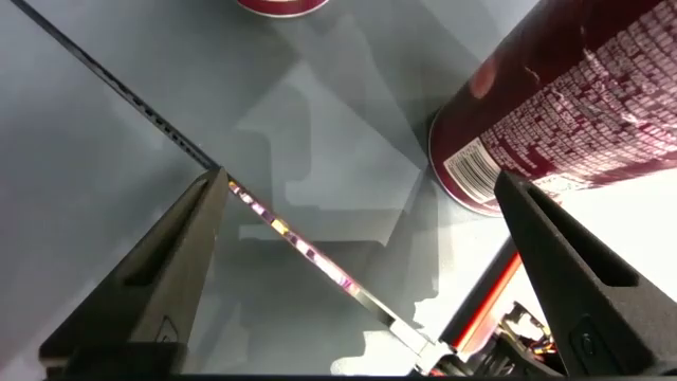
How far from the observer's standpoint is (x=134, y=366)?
0.202 feet

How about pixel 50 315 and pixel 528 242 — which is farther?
pixel 50 315

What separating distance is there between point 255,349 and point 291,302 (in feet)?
0.082

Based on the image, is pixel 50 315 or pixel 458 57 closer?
pixel 50 315

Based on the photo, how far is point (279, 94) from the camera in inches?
7.00

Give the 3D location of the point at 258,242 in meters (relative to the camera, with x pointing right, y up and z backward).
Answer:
(-0.036, -0.020, -0.162)

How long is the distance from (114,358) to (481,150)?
127mm

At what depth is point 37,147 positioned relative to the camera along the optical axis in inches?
6.51

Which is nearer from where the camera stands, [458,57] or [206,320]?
[206,320]

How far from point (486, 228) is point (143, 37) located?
0.656ft

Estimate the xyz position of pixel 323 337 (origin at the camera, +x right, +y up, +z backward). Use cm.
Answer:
(-0.6, -6.1, -15.5)

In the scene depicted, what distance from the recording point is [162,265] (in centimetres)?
8.7

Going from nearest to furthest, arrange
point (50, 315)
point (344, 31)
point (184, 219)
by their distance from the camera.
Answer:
point (184, 219)
point (50, 315)
point (344, 31)

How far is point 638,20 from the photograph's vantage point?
0.237 ft

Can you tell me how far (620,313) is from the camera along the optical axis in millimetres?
72

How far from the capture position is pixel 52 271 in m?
0.155

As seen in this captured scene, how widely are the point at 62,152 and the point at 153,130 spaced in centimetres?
4.3

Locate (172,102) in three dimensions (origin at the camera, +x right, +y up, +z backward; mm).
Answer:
(-82, 49, -174)

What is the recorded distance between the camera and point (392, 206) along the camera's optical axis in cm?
16.9

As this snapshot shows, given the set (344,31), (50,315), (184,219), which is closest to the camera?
(184,219)

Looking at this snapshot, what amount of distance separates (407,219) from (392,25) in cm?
10.8

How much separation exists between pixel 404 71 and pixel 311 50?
2.00 inches

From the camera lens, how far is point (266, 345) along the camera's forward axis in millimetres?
153
